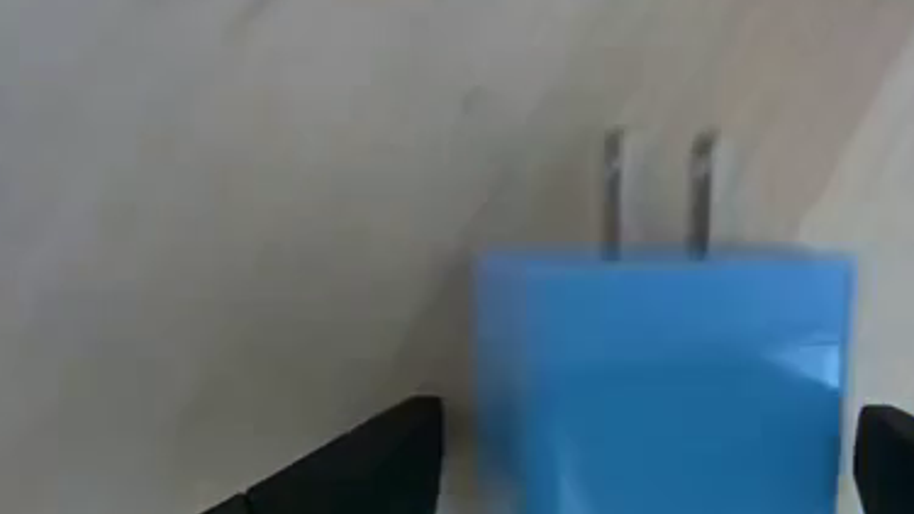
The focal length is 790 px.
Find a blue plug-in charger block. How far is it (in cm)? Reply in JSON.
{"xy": [659, 359], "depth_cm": 9.5}
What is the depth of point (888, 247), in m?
0.132
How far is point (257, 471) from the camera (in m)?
0.100
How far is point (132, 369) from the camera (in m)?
0.093
